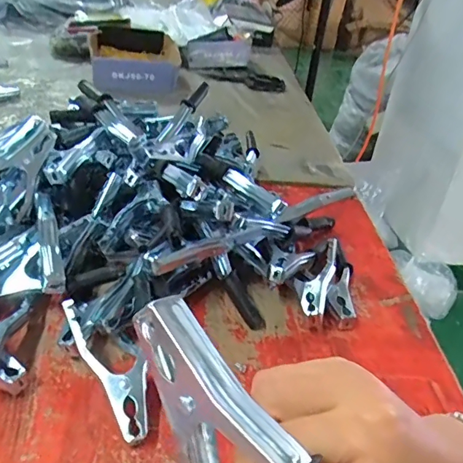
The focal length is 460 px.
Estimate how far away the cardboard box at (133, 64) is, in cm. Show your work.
Endpoints: (90, 59), (180, 59)
Real span ≈ 22.6 cm
Span in the image = 180 - 90 = 90 px
Depth = focal length · real span / span in the image = 460 · 22.6 / 90 = 115.5 cm
